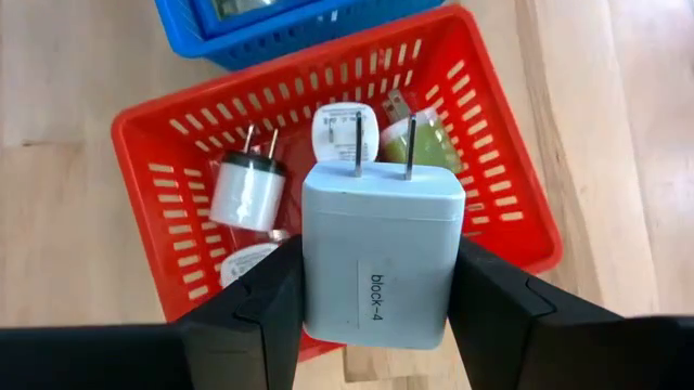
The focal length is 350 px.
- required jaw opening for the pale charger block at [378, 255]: 3.7 centimetres
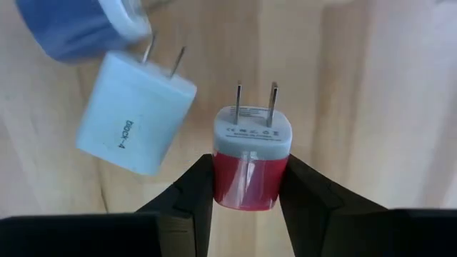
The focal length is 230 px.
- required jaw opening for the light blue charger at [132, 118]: 3.7 centimetres
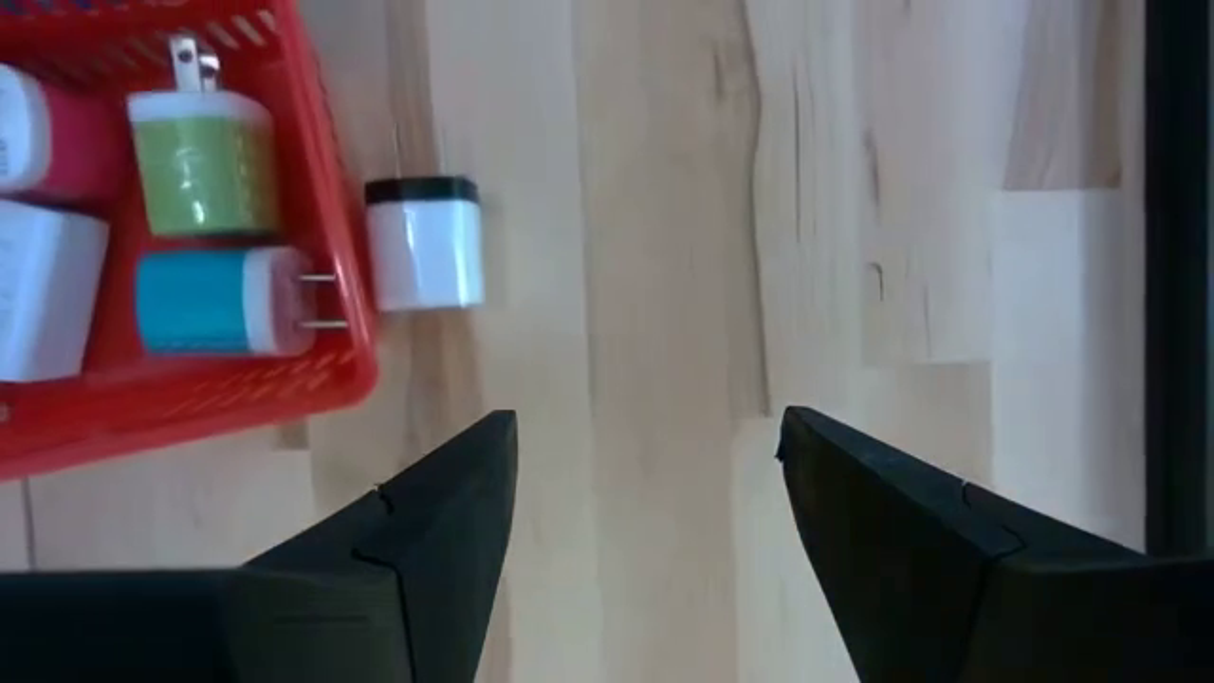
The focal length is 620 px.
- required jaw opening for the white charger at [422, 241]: 2.8 centimetres
